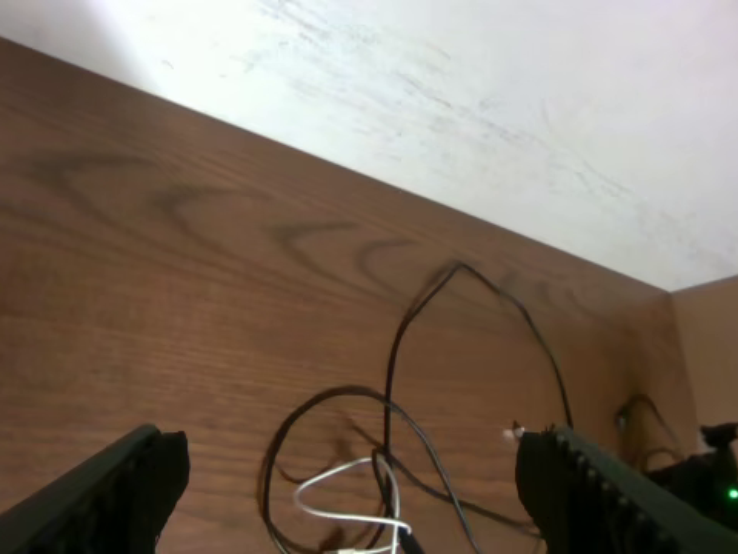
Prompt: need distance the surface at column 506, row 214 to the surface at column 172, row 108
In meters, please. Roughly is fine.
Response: That's roughly 0.44 m.

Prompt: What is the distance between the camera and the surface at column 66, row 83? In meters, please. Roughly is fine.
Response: Close to 0.39 m.

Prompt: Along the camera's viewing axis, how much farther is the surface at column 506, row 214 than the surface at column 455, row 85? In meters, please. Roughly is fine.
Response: The surface at column 506, row 214 is farther by 0.24 m.

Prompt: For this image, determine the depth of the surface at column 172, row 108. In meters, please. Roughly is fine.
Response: It's 0.44 m away.

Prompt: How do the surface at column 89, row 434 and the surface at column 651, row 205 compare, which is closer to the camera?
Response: The surface at column 89, row 434.

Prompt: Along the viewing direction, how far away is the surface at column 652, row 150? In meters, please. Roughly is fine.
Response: Estimated at 0.54 m.

